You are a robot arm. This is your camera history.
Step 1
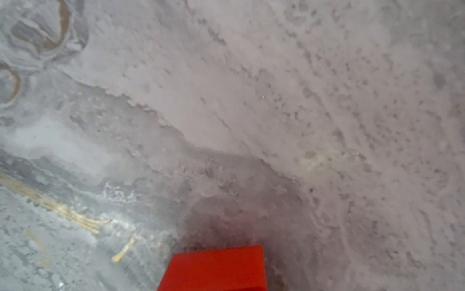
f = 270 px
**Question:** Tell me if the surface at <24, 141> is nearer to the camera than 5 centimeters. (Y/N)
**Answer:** N

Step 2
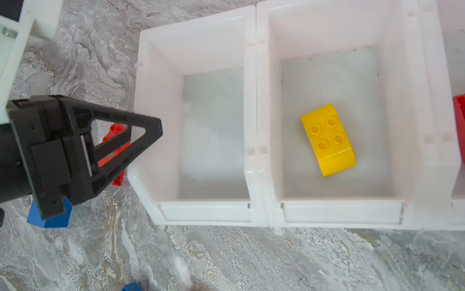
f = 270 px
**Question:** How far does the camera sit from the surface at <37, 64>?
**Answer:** 44.5 centimeters

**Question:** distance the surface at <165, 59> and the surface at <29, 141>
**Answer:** 17.6 centimeters

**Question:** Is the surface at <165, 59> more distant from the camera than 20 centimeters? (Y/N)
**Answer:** Y

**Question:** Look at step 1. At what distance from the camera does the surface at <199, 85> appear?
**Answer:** 8.7 centimeters

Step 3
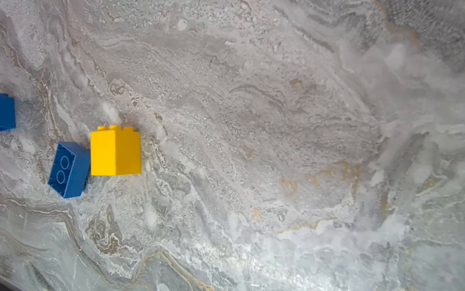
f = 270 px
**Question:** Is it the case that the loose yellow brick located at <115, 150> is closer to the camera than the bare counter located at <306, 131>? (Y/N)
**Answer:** N

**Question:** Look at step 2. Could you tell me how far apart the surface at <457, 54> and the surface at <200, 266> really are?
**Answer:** 31.6 centimeters

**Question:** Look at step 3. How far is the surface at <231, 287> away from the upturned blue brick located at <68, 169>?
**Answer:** 20.6 centimeters

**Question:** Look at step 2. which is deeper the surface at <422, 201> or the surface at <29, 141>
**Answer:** the surface at <422, 201>

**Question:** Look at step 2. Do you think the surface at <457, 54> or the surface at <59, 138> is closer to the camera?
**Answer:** the surface at <59, 138>

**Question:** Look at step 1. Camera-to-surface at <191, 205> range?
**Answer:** 9.5 centimeters

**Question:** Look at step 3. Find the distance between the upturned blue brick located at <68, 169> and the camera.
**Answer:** 28.8 centimeters

